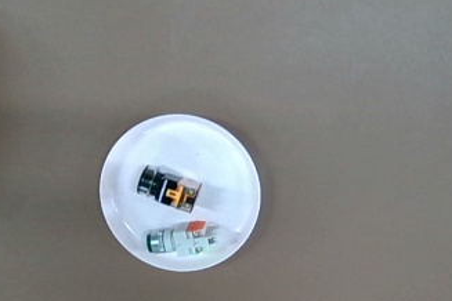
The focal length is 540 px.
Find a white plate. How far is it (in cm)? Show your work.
Position in the image: (196, 149)
Endpoints: (100, 193), (260, 193)
Size in pixels = 260 - 100 = 160 px
Physical size: about 18.3 cm
Depth = focal length * physical size / size in pixels = 540 * 18.3 / 160 = 61.8 cm
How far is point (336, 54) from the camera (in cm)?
58.4
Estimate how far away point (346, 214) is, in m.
0.623
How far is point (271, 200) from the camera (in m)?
0.624
